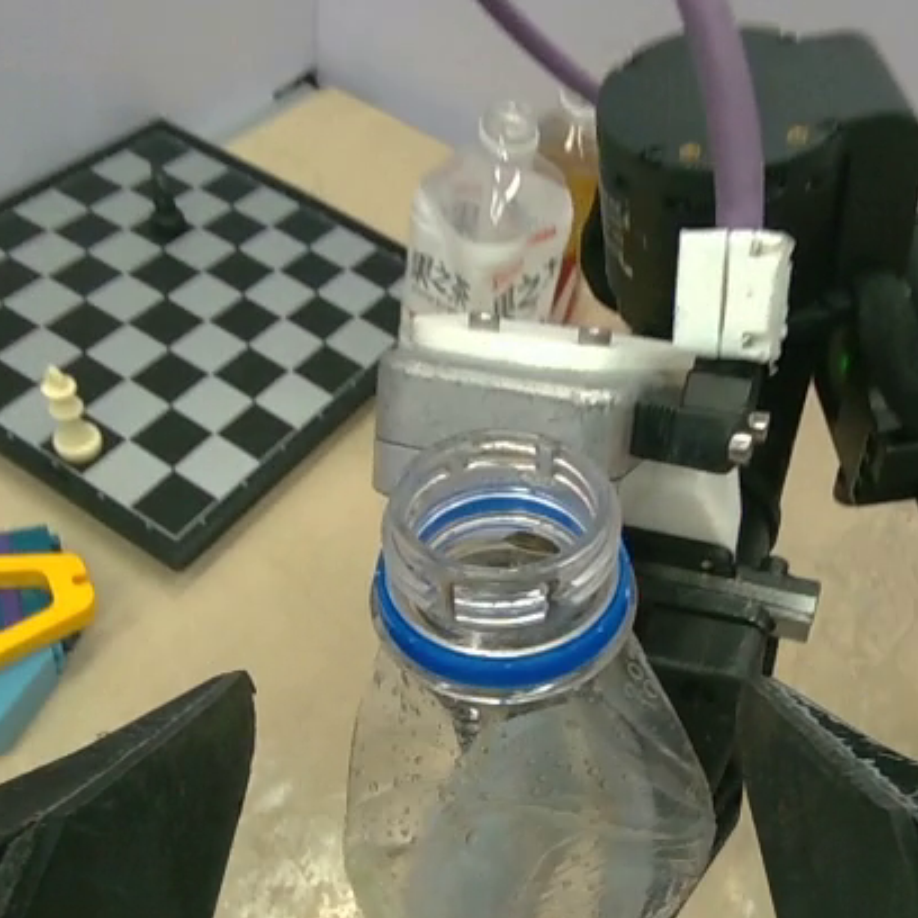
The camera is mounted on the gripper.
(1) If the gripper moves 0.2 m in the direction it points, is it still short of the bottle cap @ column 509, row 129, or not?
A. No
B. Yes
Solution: B.
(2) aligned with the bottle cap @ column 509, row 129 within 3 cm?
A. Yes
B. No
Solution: B.
